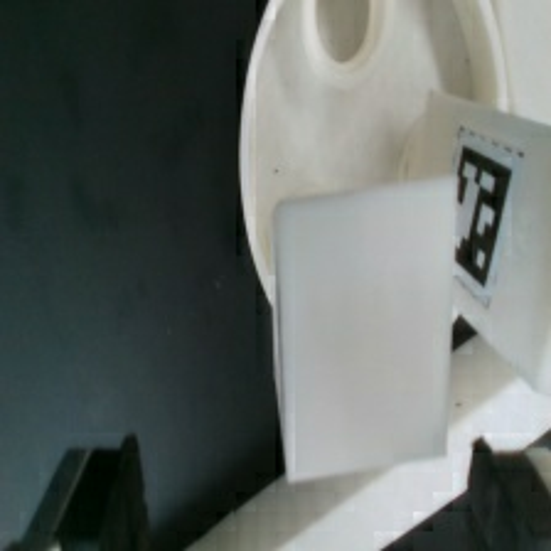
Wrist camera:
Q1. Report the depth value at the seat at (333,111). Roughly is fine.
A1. ~7 inches.

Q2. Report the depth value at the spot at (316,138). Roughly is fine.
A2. ~7 inches.

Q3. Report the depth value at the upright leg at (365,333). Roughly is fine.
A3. ~3 inches.

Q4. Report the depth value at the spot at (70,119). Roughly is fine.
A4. ~7 inches.

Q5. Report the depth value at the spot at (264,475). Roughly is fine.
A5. ~8 inches.

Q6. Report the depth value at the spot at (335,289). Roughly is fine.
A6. ~3 inches.

